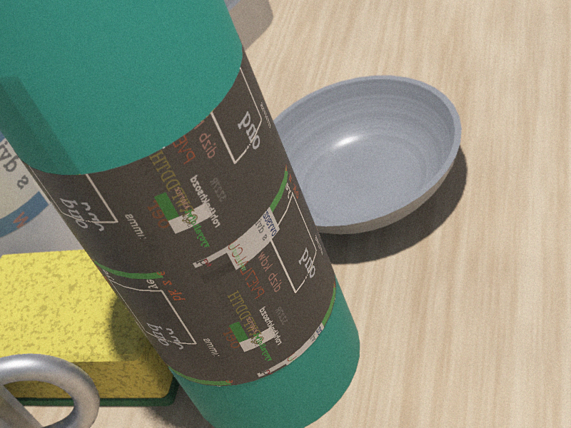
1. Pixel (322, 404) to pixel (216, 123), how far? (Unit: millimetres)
Around 140 mm.
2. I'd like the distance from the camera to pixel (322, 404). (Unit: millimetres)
Its depth is about 329 mm.
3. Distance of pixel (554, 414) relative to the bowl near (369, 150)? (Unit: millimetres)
roughly 169 mm
